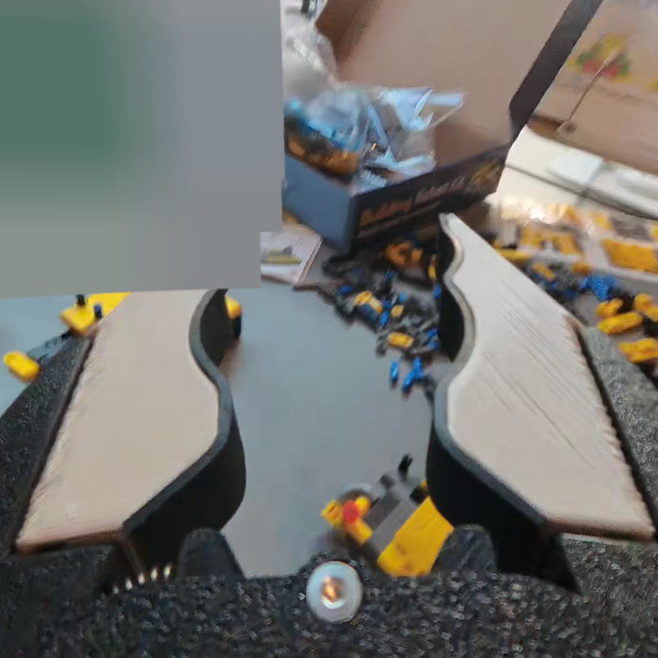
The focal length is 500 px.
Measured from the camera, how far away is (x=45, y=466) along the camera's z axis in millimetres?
72

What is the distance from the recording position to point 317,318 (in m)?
0.35

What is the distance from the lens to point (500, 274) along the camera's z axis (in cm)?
10.8

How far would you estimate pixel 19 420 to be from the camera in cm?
7.8

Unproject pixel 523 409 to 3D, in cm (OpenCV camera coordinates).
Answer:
(3.0, 1.2, 7.9)

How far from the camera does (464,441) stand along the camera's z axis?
74 millimetres

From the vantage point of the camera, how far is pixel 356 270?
0.40 meters

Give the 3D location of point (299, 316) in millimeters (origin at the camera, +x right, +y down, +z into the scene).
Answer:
(-19, -12, 355)

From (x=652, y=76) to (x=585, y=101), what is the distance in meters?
0.07

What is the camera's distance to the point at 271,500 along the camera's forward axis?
254 millimetres

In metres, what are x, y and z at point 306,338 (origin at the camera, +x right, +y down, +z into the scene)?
(-0.014, 0.003, 0.339)

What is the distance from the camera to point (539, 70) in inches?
18.05

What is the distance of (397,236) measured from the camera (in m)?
0.45
